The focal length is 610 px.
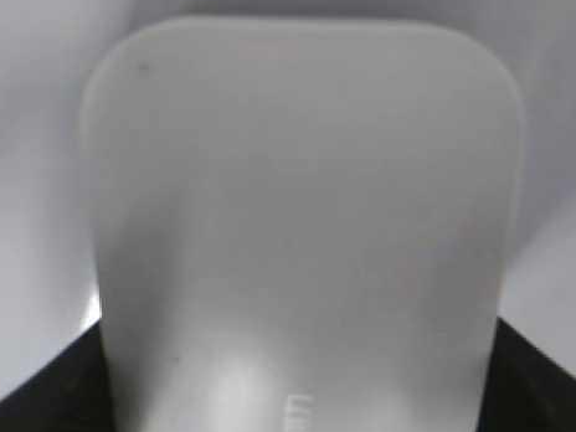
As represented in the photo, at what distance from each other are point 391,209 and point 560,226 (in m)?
0.07

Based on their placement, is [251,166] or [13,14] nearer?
[251,166]

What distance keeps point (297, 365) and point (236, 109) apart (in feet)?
0.13

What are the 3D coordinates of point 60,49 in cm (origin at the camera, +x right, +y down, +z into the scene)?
(-4.2, -3.1, 11.4)

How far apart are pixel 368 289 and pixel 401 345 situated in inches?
0.43

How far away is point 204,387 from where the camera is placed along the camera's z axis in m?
0.10

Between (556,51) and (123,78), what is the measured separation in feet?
0.27

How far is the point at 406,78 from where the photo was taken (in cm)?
8.5

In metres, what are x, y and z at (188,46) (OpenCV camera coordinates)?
(-0.014, -0.024, 0.085)

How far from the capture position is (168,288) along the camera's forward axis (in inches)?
3.66

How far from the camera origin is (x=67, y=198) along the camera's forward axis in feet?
0.42

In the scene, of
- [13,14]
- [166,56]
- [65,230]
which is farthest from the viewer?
[65,230]

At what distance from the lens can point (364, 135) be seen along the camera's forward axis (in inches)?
3.39

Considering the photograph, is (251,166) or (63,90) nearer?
(251,166)

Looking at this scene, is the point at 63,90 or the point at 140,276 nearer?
the point at 140,276

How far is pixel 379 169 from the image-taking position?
87 millimetres

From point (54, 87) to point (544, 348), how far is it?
0.423 feet

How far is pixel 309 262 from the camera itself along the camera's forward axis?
0.09 metres

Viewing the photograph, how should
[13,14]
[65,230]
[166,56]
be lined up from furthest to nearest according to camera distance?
[65,230] → [13,14] → [166,56]

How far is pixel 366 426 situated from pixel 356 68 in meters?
0.06

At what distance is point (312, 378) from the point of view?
0.10m

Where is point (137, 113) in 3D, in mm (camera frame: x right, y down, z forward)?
(-21, -14, 86)

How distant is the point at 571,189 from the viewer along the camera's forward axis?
0.13m
